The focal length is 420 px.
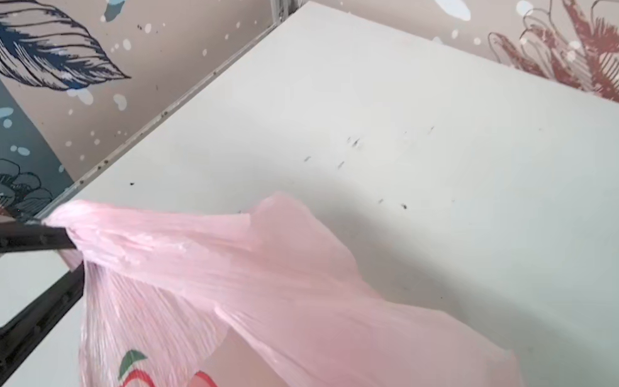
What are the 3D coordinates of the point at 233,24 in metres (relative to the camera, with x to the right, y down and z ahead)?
(-0.131, -0.264, 0.685)

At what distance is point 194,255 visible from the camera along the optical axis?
0.576ft

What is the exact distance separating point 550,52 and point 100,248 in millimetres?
580

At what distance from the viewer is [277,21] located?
757mm

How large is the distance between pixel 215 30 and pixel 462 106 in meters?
0.382

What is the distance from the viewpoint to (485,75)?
58.0 cm

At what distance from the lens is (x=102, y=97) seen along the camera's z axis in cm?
54.4

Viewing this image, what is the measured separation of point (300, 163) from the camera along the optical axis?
508 mm

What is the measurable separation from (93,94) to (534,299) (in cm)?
54.3

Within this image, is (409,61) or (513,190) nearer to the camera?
(513,190)

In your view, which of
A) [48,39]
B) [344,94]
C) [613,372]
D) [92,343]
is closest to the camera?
[92,343]

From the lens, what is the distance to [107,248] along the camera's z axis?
0.551 ft

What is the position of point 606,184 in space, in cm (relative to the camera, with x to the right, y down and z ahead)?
(29.3, -1.0, 47.6)

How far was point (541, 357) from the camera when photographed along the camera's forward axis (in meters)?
0.379

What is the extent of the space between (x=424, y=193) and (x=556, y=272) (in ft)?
0.430

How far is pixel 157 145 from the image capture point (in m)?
0.535

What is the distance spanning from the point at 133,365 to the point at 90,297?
0.107 ft

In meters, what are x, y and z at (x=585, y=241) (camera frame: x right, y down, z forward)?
(0.252, 0.041, 0.439)

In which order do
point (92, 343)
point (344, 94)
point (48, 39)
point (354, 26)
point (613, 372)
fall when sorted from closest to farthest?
point (92, 343) → point (613, 372) → point (48, 39) → point (344, 94) → point (354, 26)

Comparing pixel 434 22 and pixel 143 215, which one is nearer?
pixel 143 215

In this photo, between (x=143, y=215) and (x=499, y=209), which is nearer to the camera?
(x=143, y=215)

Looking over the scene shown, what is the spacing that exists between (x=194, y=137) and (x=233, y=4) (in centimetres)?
25.6

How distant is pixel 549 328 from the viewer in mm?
393
